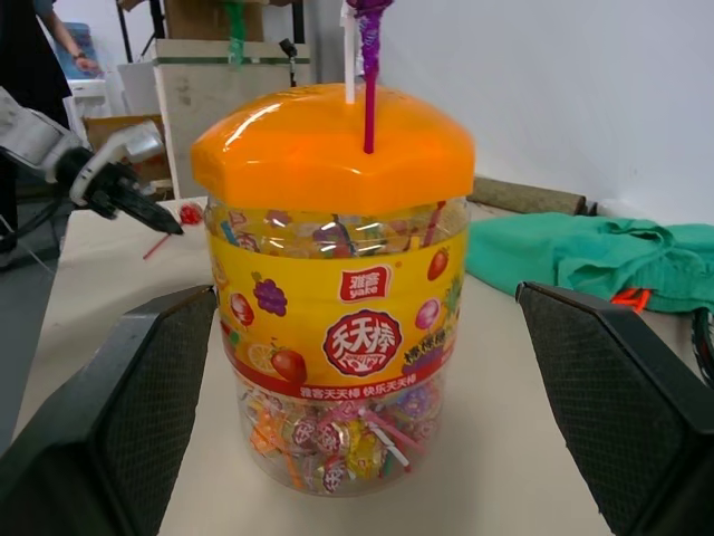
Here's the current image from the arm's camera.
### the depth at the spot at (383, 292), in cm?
18.3

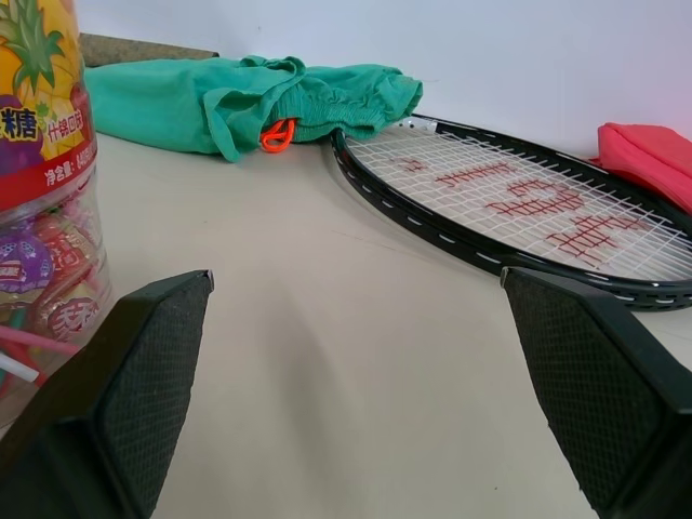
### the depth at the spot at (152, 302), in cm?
7.5

